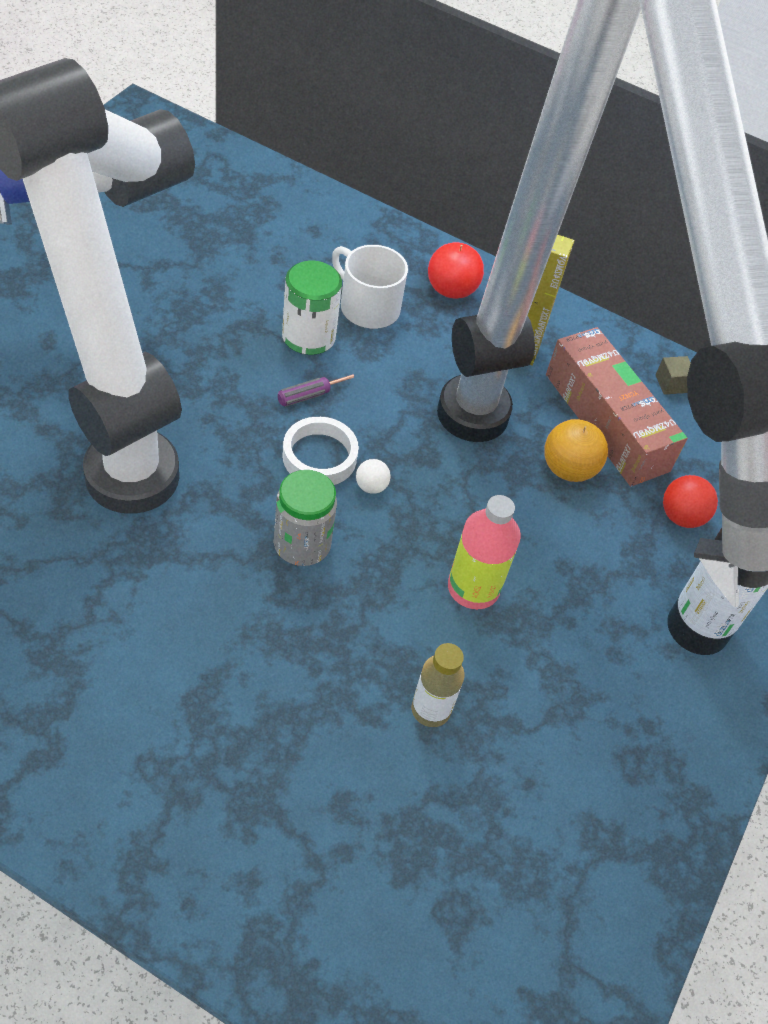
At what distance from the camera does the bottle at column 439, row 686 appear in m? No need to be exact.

1.2 m

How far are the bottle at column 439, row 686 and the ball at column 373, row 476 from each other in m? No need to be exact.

0.3 m

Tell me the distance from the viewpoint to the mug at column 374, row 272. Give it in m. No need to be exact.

1.6 m

